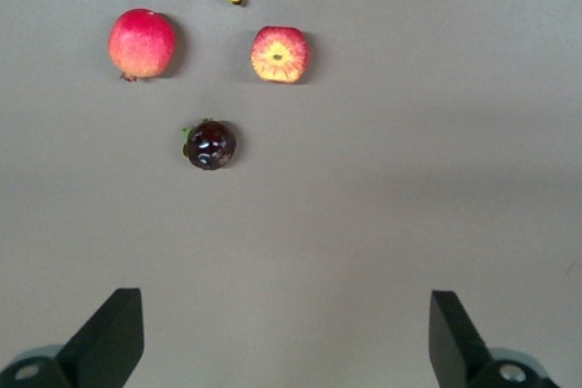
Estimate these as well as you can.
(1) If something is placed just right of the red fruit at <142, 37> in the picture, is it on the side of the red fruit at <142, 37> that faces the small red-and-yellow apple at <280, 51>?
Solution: yes
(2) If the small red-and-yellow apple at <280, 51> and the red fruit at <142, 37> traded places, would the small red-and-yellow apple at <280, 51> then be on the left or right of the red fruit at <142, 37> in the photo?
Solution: left
